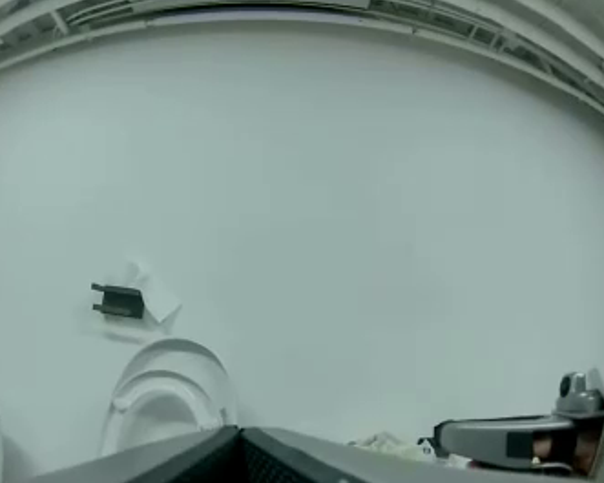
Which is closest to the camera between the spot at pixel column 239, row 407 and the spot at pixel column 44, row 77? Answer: The spot at pixel column 239, row 407
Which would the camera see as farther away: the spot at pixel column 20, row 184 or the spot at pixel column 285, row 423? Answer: The spot at pixel column 20, row 184
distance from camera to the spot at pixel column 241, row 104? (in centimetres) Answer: Approx. 115 cm
